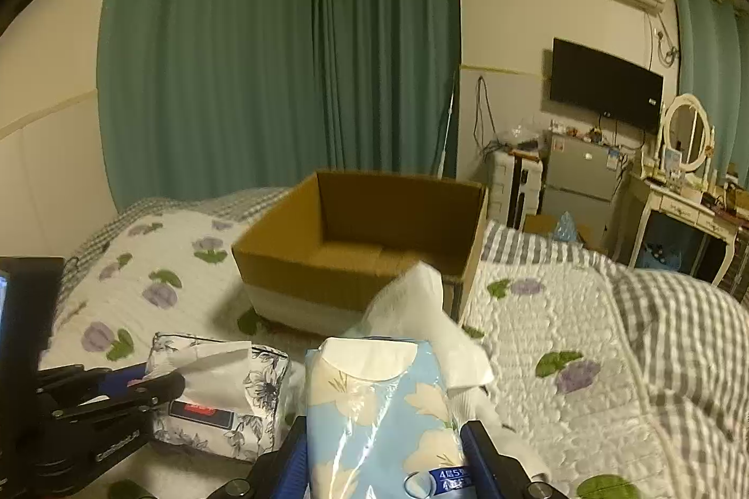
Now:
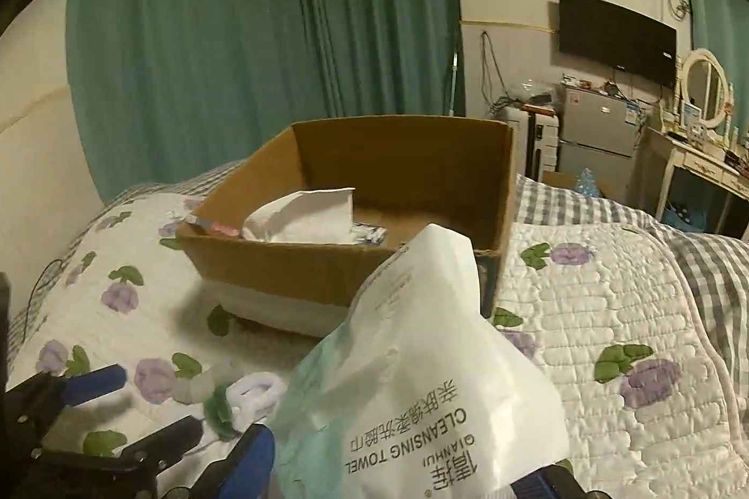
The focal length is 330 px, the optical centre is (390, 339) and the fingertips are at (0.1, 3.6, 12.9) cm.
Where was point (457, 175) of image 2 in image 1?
[441, 223]
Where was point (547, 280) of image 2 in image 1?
[505, 306]
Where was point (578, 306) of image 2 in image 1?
[527, 324]
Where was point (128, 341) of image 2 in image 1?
[168, 331]
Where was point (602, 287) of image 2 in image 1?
[547, 311]
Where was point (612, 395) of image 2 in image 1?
[548, 385]
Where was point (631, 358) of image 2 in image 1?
[565, 360]
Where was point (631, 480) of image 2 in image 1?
[559, 439]
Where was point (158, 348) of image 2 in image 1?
[196, 339]
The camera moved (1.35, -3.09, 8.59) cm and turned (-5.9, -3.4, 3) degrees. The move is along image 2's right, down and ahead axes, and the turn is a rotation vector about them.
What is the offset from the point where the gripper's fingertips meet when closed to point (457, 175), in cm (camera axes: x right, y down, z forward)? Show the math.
Same point in image 1: (441, 223)
Lens distortion: too large to triangulate
Depth by eye ~ 28.0 cm
Right of the camera ~ 6.4 cm
Down from the camera ~ -15.6 cm
Offset = (right, down, depth) - fingertips = (6.4, -15.6, 28.0) - (0.1, 3.6, 12.9) = (6.3, -19.2, 15.1) cm
Is that point where the fingertips would close? no
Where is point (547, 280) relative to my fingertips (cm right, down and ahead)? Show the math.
Same point in image 1: (505, 306)
Lens distortion: too large to triangulate
Depth by eye ~ 25.7 cm
Right of the camera ~ 13.5 cm
Down from the camera ~ -5.1 cm
Offset = (right, down, depth) - fingertips = (13.5, -5.1, 25.7) - (0.1, 3.6, 12.9) = (13.4, -8.7, 12.8) cm
Is that point where the fingertips would close? no
